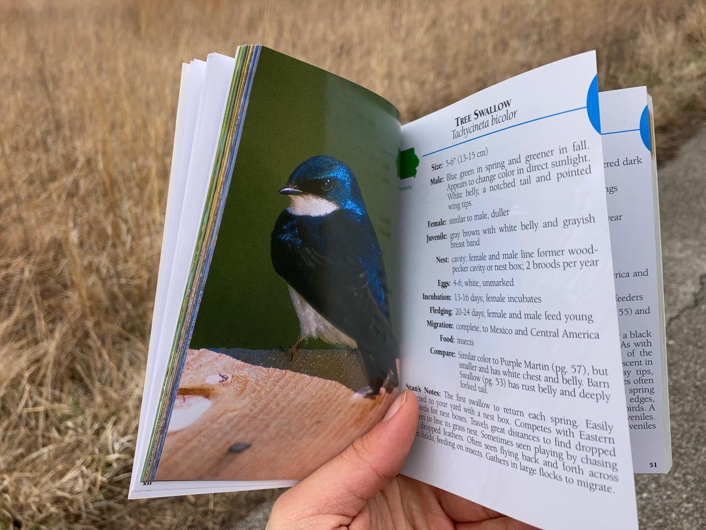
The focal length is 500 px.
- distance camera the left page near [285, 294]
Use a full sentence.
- Looking through the camera, the left page near [285, 294] is about 17.8 cm away.
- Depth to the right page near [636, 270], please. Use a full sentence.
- The scene depth at the right page near [636, 270] is 18.1 cm.
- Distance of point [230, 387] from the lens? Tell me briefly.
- Measured from the camera, point [230, 387] is 17.2 cm away.
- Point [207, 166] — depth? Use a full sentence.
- As far as I can tell, point [207, 166] is 16.8 cm from the camera.
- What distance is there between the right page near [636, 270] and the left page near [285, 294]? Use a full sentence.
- The right page near [636, 270] and the left page near [285, 294] sit about 12.7 cm from each other.
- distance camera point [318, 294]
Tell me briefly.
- Point [318, 294] has a depth from the camera of 18.3 cm.
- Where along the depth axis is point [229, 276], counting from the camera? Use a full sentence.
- Seen from the camera, point [229, 276] lies at a depth of 16.8 cm.
